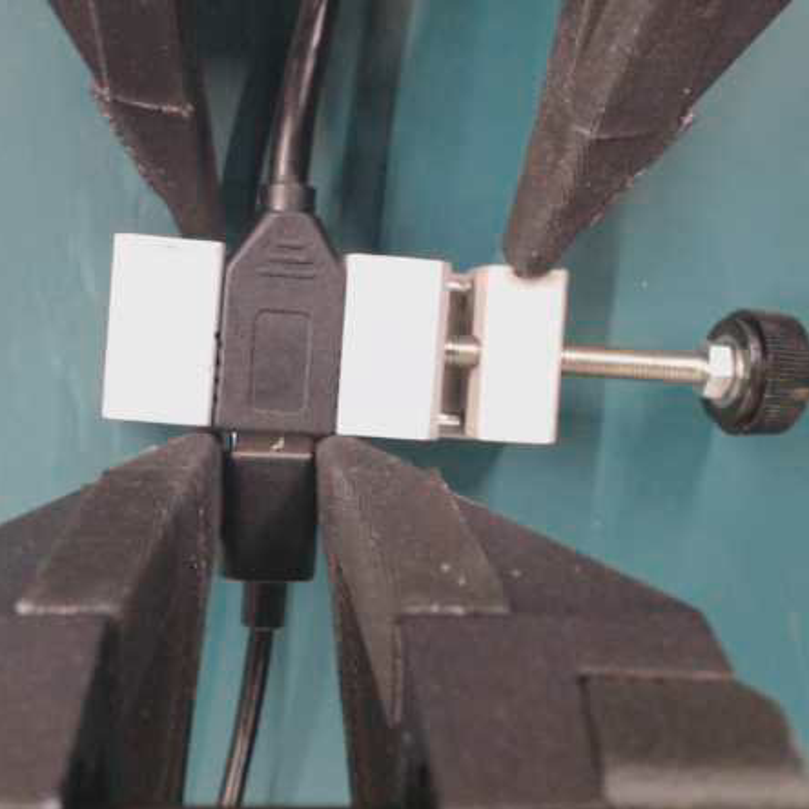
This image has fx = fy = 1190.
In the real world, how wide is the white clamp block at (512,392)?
1.1 centimetres
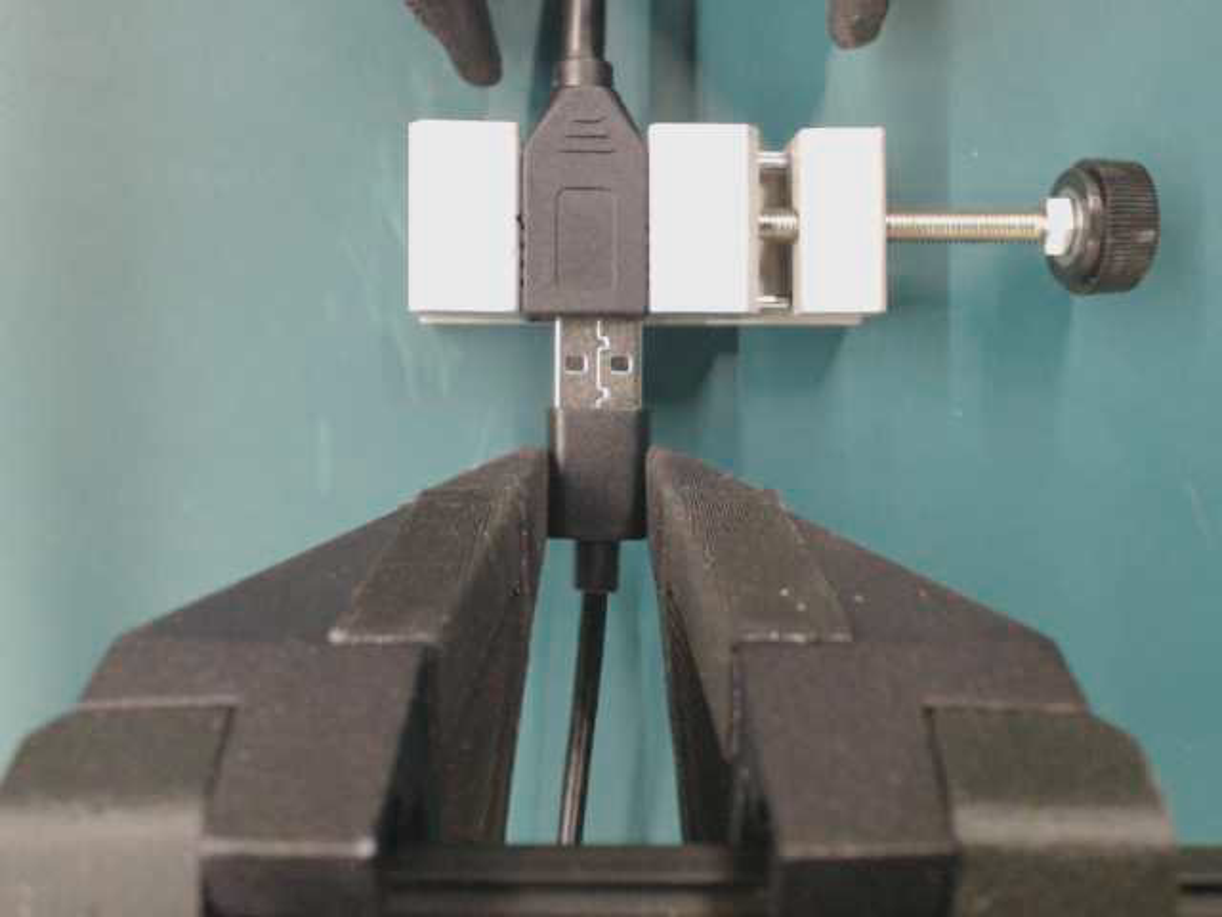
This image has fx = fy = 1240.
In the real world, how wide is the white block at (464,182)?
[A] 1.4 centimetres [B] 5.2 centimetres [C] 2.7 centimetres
[A] 1.4 centimetres
